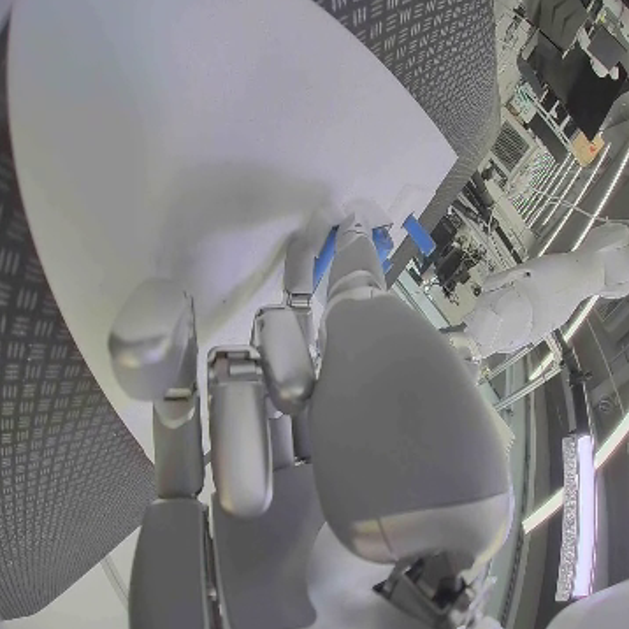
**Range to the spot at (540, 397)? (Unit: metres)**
Estimated at 1.740m.

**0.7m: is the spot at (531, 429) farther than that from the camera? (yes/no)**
Yes.

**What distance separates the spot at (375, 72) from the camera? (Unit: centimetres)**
It's about 7.9cm away.

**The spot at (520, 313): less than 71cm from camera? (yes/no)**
Yes.

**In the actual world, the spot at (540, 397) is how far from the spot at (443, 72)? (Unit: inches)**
116.5in

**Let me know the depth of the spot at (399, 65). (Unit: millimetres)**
It's about 87mm away.

